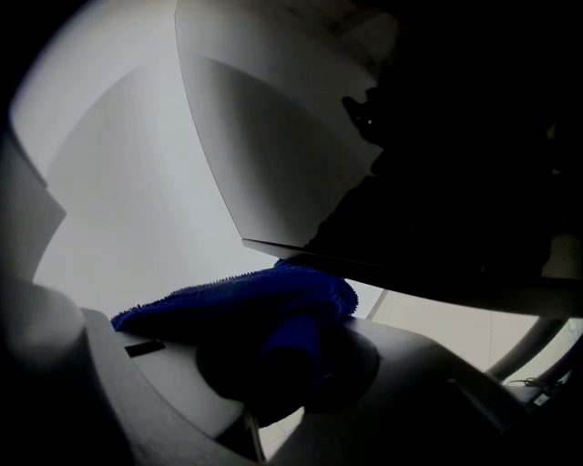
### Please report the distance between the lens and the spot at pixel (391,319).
approximately 122 cm

